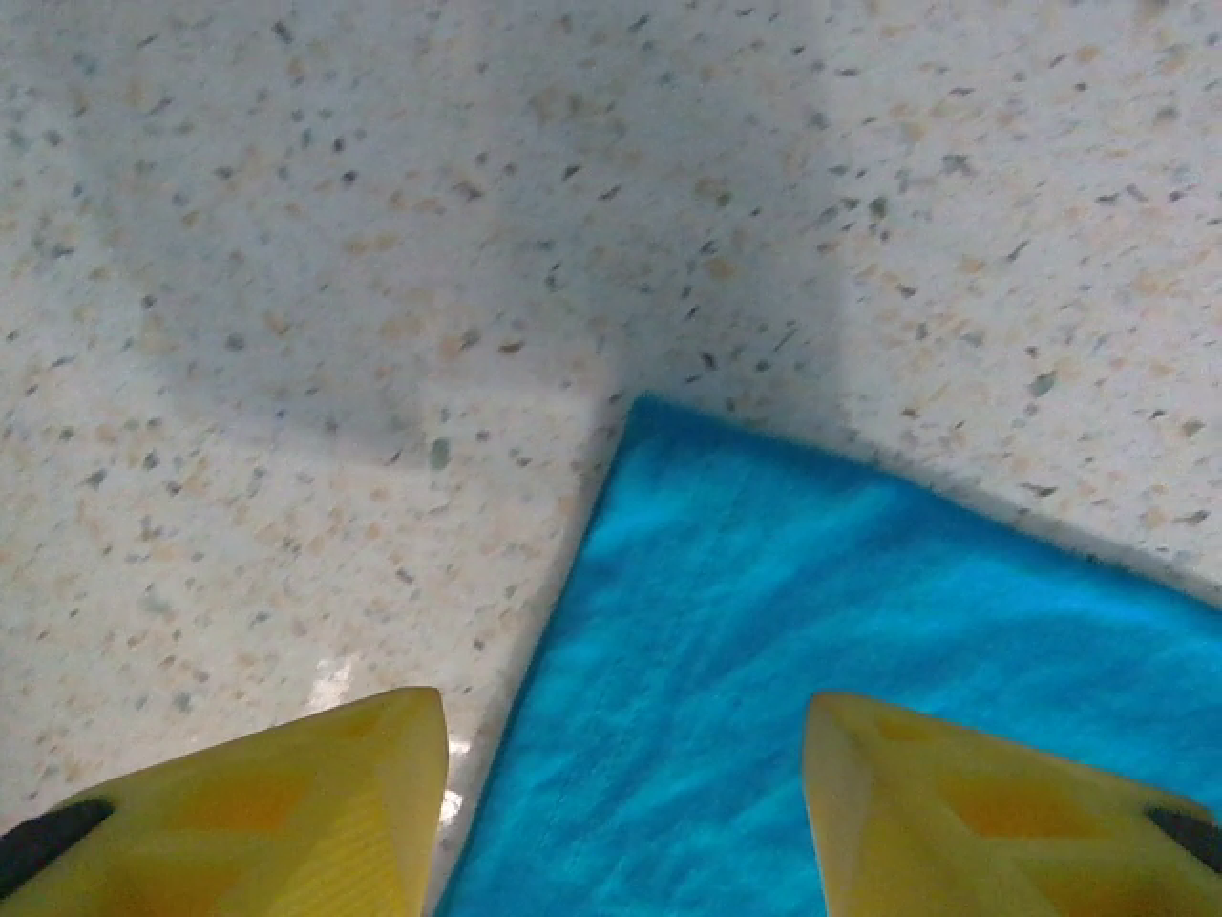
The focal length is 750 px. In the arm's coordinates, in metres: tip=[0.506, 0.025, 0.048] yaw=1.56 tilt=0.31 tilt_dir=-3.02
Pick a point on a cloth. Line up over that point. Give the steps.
Cloth: pixel (753, 574)
Spot straight below the gripper: (630, 632)
Offset right in the image ~ 0.020 m
Offset up in the image ~ 0.011 m
Image right, in the arm's axes = (cos(yaw), sin(yaw)) = (cos(1.56), sin(1.56)) = (0.011, 1.000)
Image up, in the arm's axes = (-sin(yaw), cos(yaw)) = (-1.000, 0.011)
Move = offset right * image right + offset up * image up = 0.020 * (0.011, 1.000) + 0.011 * (-1.000, 0.011) = (-0.011, 0.020) m
New position = tip + move = (0.506, 0.025) + (-0.011, 0.020) = (0.495, 0.045) m
Length of the move = sqrt((-0.011)**2 + 0.020**2) = 0.023 m
Already lined up (within 0.02 m)? 0.023 >= 0.02, so no
